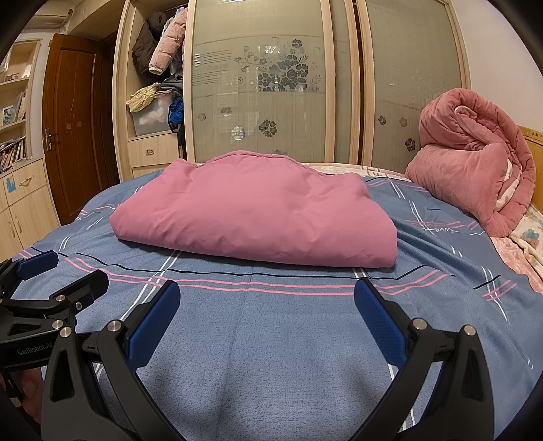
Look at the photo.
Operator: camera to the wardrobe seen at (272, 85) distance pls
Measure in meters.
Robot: 0.92 meters
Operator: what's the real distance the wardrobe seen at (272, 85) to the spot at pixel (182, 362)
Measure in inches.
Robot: 45 inches
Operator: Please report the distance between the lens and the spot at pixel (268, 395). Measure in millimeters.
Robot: 138 millimeters
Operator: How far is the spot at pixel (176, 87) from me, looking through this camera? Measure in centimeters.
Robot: 99 centimeters
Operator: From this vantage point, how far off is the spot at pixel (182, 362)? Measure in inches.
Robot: 6 inches
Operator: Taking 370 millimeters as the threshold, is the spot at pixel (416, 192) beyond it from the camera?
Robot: Yes
